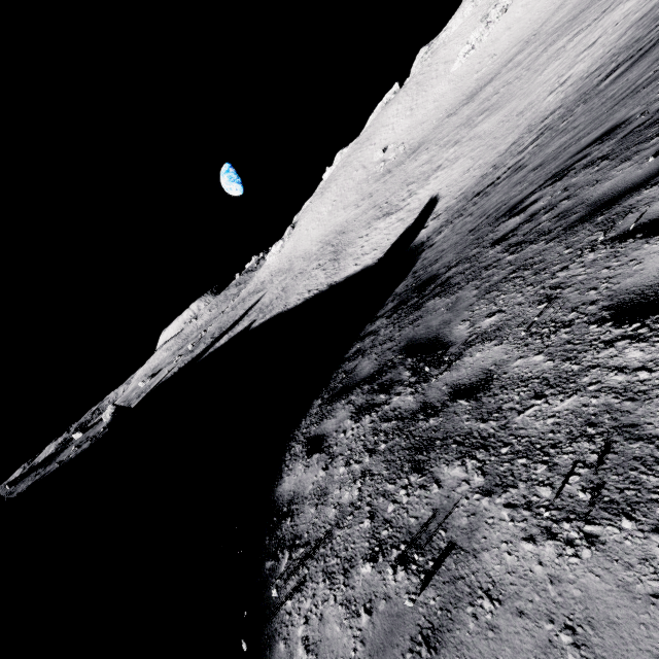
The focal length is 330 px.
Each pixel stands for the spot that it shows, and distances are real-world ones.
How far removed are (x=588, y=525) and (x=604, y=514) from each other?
0.09m

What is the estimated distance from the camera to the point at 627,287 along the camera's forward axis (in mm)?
2408

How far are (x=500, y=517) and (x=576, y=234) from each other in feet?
10.6

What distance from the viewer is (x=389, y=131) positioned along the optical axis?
66438 mm

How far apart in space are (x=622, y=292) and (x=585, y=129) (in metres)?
9.11

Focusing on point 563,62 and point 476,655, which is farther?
point 563,62

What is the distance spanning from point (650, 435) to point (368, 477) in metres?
1.98

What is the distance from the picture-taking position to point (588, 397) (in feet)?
6.46

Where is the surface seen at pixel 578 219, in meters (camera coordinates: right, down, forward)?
(2.94, -1.30, 3.90)

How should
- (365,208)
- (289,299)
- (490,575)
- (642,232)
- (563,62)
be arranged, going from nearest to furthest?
1. (490,575)
2. (642,232)
3. (563,62)
4. (289,299)
5. (365,208)

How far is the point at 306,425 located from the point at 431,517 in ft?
11.1

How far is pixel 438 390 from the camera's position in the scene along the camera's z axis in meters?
3.24

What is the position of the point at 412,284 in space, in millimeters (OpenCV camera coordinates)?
(2478, -1339, 9852)

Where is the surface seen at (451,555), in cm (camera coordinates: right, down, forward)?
(67, 124, 181)

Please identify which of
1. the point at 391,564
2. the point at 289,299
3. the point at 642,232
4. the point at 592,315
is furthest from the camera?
the point at 289,299

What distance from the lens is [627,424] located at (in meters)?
1.69

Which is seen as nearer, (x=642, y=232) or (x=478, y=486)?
(x=478, y=486)

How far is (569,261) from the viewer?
325 centimetres

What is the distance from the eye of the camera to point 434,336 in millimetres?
4293

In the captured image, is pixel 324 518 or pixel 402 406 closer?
pixel 324 518

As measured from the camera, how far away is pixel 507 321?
3.26 meters

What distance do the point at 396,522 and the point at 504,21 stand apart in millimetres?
75217

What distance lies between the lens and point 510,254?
15.6 feet
